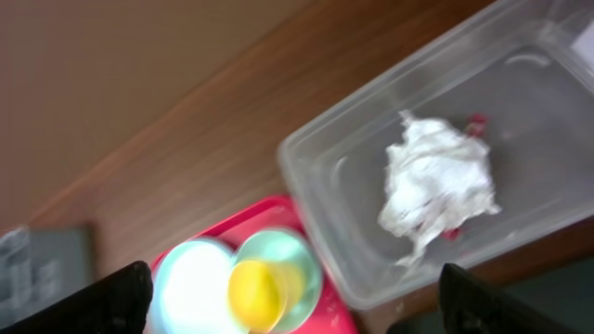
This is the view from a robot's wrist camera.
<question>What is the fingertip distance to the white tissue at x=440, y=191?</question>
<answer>266 millimeters</answer>
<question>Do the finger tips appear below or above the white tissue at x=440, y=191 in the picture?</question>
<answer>below</answer>
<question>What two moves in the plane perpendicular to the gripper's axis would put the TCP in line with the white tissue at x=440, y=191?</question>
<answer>151 millimeters right, then 83 millimeters down</answer>
